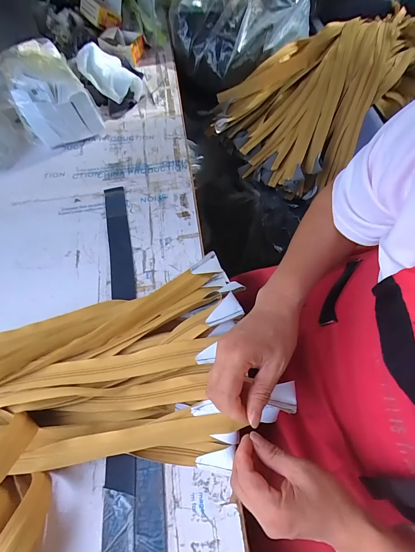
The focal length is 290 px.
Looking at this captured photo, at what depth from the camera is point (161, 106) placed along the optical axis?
0.70 m

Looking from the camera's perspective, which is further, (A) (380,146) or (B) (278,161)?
(B) (278,161)

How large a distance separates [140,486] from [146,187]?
494mm

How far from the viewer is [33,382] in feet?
1.24

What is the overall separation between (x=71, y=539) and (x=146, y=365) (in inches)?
8.38

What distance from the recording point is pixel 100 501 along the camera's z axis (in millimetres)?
342

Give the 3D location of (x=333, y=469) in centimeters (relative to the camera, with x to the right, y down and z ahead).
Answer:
(17.0, 26.1, 36.9)

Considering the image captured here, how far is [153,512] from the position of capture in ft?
1.09

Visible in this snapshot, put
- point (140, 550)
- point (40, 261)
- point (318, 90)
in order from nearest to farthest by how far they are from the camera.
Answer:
point (140, 550), point (40, 261), point (318, 90)

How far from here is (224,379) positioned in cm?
25.7

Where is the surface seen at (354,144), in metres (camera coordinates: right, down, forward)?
(0.381, -0.338, 0.755)

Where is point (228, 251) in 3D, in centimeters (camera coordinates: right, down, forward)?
(6.4, -7.2, 87.0)

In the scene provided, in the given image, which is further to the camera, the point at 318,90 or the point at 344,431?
the point at 318,90

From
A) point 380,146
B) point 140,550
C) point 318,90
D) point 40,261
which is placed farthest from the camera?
point 318,90

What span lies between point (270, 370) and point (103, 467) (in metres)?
0.26

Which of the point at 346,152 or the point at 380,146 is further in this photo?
the point at 346,152

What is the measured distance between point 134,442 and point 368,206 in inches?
14.81

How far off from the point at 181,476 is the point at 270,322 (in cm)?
23.4

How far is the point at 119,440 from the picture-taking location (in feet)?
1.10

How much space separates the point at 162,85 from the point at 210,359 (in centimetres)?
67.2

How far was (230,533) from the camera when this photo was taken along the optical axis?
319 mm

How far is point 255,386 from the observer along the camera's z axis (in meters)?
0.27

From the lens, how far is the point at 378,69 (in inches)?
27.24
